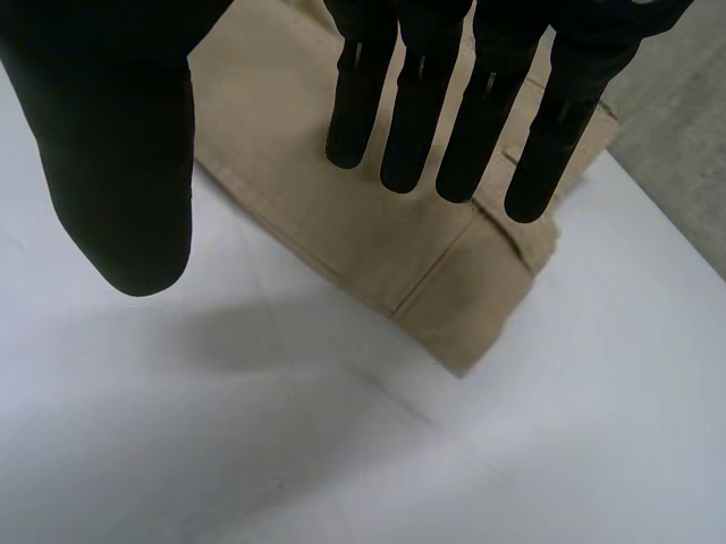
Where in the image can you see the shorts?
(374, 193)

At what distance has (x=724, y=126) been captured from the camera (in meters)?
0.485

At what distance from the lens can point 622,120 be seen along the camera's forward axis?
1.853ft
